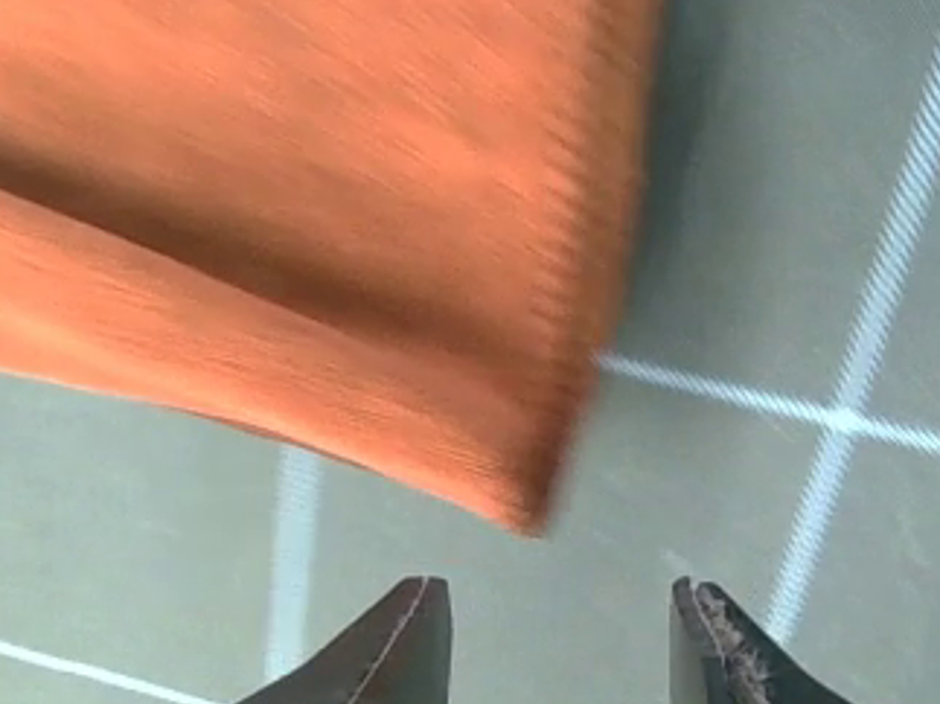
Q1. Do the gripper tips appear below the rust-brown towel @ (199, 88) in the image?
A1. yes

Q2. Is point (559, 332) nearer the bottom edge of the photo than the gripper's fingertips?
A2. no

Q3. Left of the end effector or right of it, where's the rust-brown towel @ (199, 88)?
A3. left

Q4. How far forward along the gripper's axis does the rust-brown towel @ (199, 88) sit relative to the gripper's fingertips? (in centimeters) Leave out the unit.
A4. 9.2

